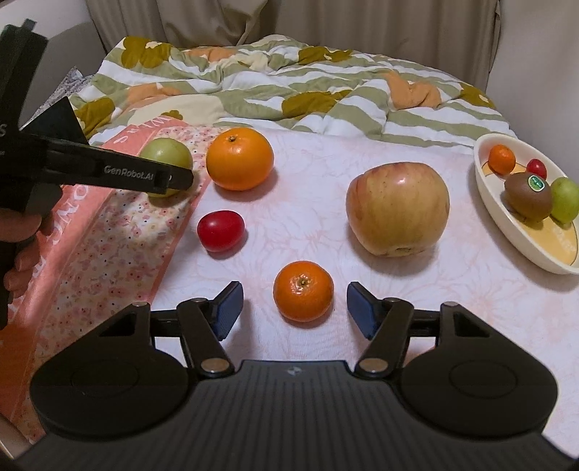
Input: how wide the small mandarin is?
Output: 3.6 centimeters
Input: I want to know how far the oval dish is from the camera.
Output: 17.2 centimeters
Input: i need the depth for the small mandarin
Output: 15.1 centimeters
